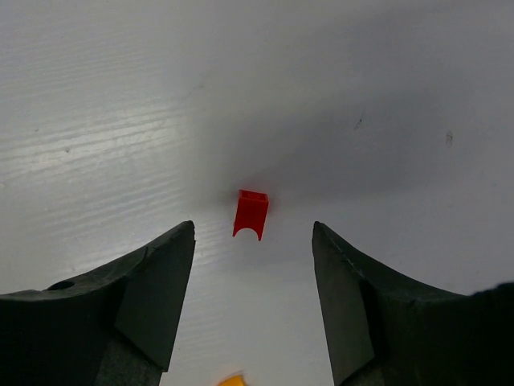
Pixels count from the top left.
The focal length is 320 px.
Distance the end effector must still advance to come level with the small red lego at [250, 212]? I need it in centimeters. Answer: 2.0cm
